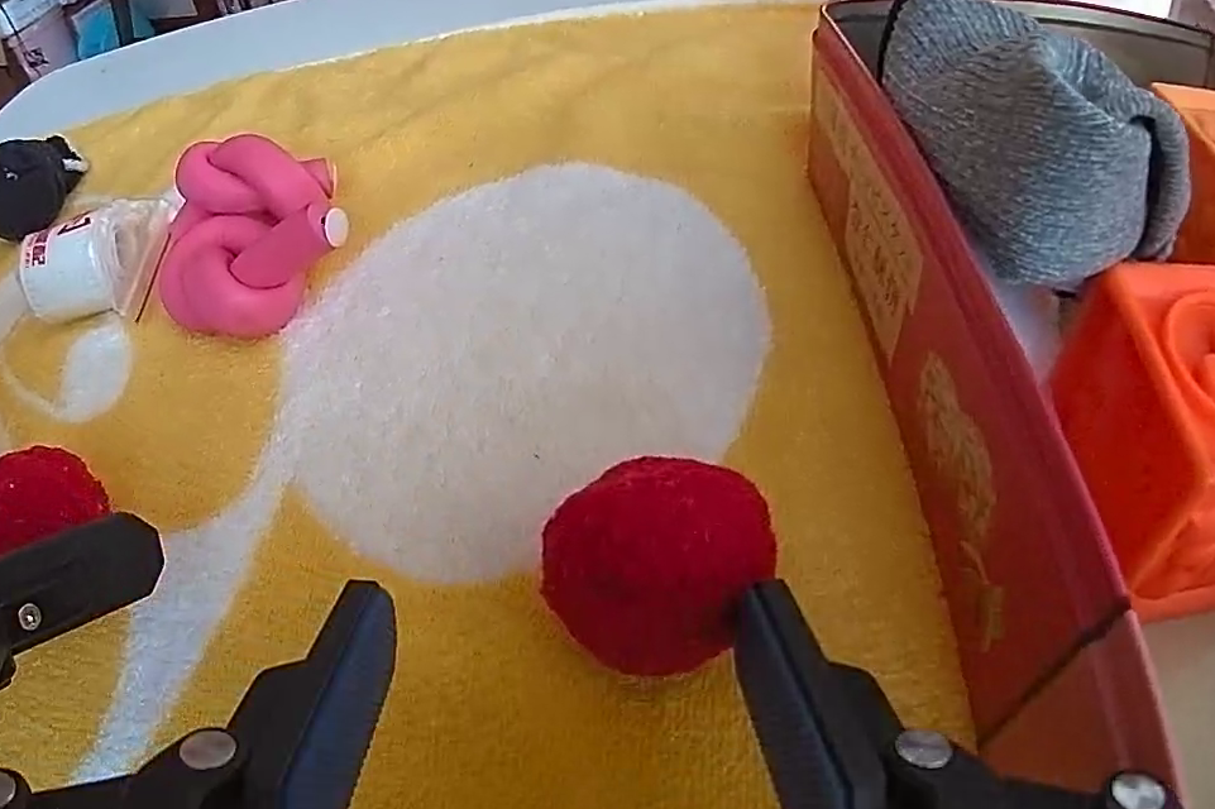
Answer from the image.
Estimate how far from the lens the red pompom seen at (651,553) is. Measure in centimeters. It's 12.3cm away.
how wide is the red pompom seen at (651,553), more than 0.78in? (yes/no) Yes
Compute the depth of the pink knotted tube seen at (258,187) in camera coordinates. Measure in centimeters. The pink knotted tube seen at (258,187) sits about 23.5cm away.
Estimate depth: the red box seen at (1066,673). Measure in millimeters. That's 88mm.
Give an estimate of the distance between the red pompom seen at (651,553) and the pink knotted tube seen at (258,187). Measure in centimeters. Around 18.5cm, point to point.
